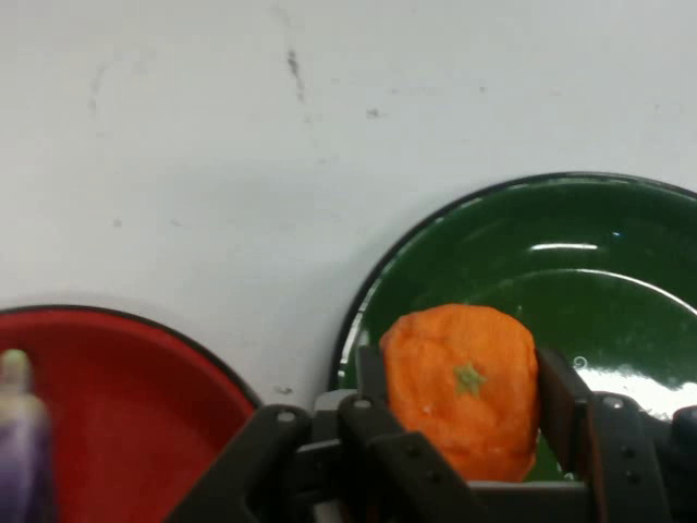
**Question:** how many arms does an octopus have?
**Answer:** An octopus has eight arms.

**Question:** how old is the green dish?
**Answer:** Can't tell from the photo

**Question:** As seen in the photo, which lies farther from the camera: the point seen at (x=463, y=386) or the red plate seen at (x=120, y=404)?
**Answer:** Looks like the red plate.

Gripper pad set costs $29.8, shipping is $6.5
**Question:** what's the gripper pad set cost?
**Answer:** $29.8

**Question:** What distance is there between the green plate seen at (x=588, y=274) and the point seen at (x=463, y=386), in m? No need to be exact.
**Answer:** Close to 0.17 m.

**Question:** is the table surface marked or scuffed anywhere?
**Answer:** Yes, a few dark marks

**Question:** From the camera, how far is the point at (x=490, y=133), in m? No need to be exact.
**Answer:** It's 0.35 m away.

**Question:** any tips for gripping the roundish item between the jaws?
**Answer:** Grip gently, don't squash it

